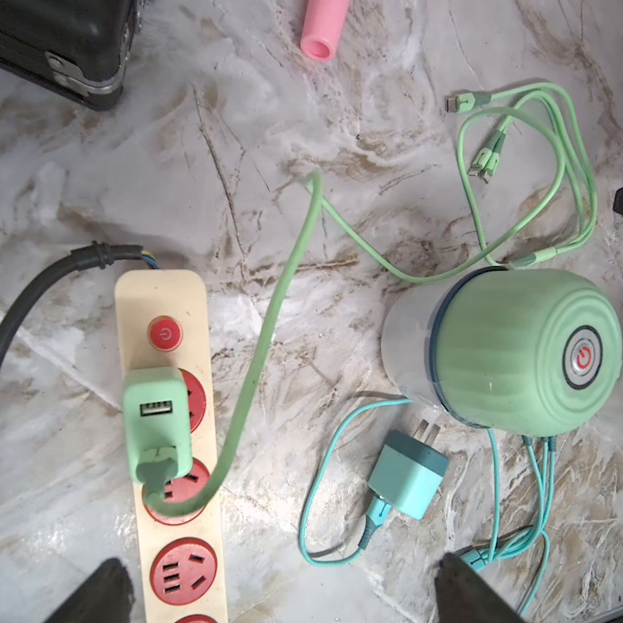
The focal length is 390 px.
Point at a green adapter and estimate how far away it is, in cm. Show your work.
Position in the image: (157, 429)
Opposite edges: (125, 438), (190, 432)
Size in the image = √((190 − 125)² + (438 − 432)²) = 65 px
Real size ≈ 2.6 cm
Depth = focal length × real size ÷ size in the image = 390 × 2.6 ÷ 65 = 15.6 cm
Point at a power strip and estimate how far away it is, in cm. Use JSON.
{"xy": [182, 595], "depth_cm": 21.7}
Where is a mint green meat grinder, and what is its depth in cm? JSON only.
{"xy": [513, 350], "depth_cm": 18.2}
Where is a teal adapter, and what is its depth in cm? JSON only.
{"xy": [409, 475], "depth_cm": 25.6}
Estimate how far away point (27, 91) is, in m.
0.195
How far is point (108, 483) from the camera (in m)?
0.226
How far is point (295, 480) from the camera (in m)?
0.269
